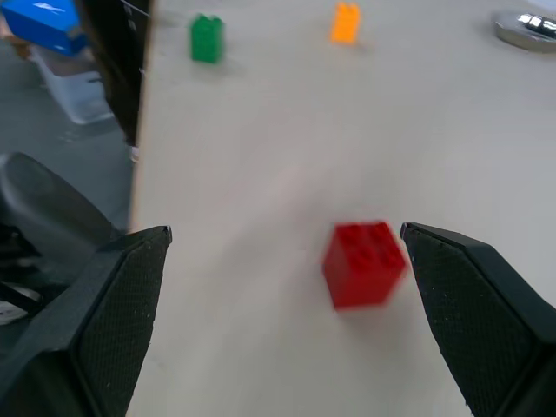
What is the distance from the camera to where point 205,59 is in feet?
1.265

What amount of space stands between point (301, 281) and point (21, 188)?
38.6 centimetres

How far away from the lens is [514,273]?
0.224ft

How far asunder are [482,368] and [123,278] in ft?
0.245

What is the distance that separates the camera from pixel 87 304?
2.39 inches

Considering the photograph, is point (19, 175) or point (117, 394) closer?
point (117, 394)

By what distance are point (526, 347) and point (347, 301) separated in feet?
0.431

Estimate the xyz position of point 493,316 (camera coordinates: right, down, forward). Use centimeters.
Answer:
(4.2, 2.1, 6.5)

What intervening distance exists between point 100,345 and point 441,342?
7.5 centimetres

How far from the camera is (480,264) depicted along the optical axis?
0.071 meters

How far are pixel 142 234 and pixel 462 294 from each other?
77 mm

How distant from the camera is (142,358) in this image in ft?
0.261

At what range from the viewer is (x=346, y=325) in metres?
0.185

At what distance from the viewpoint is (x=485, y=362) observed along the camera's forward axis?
66 mm

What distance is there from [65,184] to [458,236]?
1.682ft

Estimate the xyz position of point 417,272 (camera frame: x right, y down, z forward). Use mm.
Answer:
(42, 20, 99)

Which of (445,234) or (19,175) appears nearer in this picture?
(445,234)

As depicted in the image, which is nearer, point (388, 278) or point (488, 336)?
point (488, 336)

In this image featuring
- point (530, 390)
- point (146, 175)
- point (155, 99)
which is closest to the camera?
point (530, 390)

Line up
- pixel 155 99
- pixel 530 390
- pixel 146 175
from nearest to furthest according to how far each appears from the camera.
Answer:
1. pixel 530 390
2. pixel 146 175
3. pixel 155 99

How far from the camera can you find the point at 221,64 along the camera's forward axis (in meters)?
0.391

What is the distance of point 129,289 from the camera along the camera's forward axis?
0.243 feet

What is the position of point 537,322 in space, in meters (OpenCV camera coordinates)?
(0.045, 0.020, 0.058)
